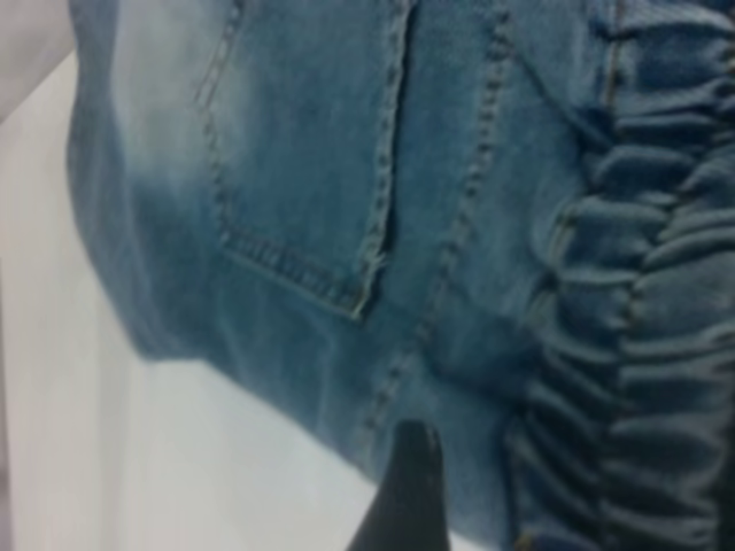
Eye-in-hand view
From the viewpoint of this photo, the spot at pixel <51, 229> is 0.649 metres away.
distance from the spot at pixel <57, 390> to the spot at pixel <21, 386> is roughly 0.147 metres
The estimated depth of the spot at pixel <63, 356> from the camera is 0.629 metres.
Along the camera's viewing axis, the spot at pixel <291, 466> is 0.327 metres out.
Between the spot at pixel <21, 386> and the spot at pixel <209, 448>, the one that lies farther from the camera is the spot at pixel <21, 386>.
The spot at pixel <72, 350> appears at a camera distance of 0.605 metres.
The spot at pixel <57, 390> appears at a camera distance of 0.646 metres.
